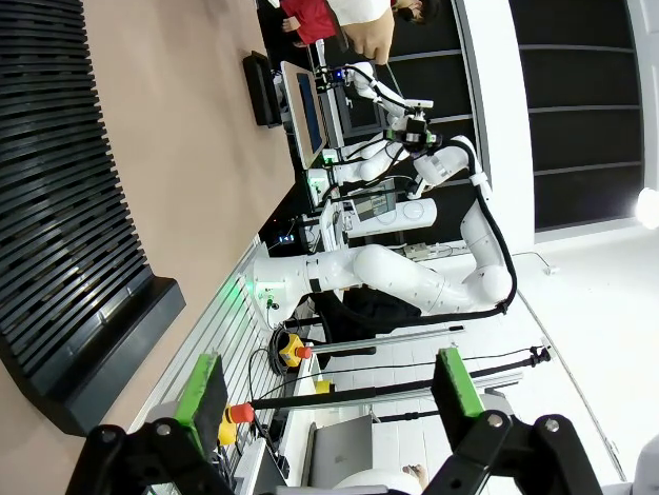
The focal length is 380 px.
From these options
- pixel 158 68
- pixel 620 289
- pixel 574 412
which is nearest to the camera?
pixel 158 68

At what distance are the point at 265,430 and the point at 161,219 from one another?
64.7 cm

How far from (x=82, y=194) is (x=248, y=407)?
20.39 inches

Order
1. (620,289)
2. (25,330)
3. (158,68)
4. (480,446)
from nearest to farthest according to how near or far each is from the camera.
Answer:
(480,446) < (25,330) < (158,68) < (620,289)

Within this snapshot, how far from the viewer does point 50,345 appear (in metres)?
0.203

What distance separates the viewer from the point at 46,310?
0.209 meters

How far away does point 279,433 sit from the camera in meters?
0.945

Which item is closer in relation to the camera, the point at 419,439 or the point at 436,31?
the point at 419,439

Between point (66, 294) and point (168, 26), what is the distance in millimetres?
414

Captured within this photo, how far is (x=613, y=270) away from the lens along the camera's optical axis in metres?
3.879

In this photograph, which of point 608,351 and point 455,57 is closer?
point 608,351

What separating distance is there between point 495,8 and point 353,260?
4273mm

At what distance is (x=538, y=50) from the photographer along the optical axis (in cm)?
387.7

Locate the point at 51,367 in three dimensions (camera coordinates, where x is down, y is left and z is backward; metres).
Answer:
(0.079, 0.186, -0.197)

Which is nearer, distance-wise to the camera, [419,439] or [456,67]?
[419,439]

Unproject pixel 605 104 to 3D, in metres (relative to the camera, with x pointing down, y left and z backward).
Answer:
(-1.988, -3.812, -4.029)

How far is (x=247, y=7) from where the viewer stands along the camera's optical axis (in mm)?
861

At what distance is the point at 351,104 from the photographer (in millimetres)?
4639

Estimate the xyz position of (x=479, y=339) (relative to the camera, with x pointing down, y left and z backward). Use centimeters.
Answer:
(92.6, -151.1, -357.0)

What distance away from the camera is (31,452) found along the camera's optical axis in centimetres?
17.4

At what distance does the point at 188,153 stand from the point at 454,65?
4.546 m

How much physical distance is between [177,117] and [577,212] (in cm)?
581.9

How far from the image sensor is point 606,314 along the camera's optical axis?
10.641 ft
